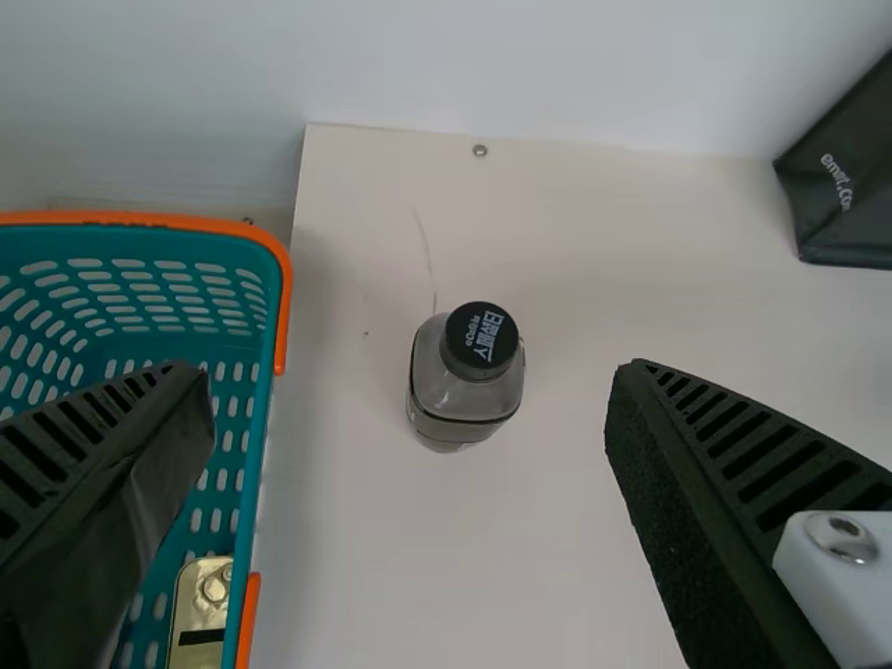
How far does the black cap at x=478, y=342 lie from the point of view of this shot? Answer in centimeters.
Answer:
approx. 28 centimeters
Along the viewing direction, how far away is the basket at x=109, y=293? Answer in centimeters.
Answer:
approx. 49 centimeters
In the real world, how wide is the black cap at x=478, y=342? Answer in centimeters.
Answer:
approx. 4 centimeters
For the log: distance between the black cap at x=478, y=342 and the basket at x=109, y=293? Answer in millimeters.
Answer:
approx. 387 millimeters
